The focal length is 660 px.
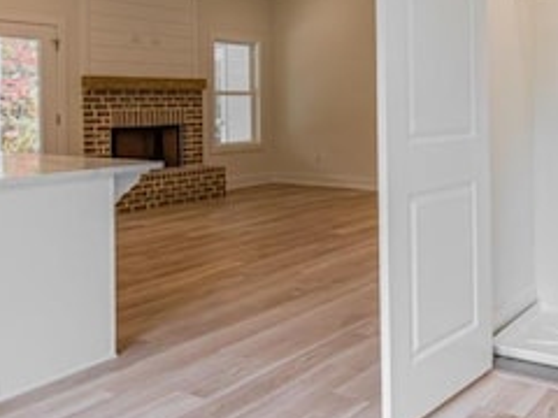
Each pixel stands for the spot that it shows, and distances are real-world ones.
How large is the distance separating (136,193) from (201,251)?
254 centimetres

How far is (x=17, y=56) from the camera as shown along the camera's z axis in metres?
7.00

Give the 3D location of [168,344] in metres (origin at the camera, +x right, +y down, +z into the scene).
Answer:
(-0.52, 0.64, 3.50)

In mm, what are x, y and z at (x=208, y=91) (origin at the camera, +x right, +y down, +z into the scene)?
(-910, -1591, 8830)

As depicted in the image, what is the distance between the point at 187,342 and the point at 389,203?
1627 millimetres

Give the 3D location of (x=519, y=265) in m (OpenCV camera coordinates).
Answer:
(1.27, 0.29, 3.44)

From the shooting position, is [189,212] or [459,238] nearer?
[459,238]

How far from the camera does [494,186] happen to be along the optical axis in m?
3.12

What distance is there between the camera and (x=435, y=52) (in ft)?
7.89

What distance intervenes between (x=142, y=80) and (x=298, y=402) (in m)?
5.90

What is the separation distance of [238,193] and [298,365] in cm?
588

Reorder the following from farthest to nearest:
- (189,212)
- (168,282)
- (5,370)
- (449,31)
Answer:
(189,212) > (168,282) > (5,370) > (449,31)

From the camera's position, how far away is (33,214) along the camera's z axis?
9.68 ft

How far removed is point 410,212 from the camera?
7.76 feet

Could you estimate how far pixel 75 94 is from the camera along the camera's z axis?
7441 millimetres

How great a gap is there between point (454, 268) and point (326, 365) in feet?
2.70

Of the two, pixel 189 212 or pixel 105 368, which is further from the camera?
pixel 189 212

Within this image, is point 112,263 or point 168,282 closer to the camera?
point 112,263

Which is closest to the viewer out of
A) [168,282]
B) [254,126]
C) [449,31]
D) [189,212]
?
[449,31]

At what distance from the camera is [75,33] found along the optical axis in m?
7.34

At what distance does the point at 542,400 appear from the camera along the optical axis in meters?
2.68

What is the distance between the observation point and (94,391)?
301 centimetres

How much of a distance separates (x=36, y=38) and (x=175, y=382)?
16.9ft
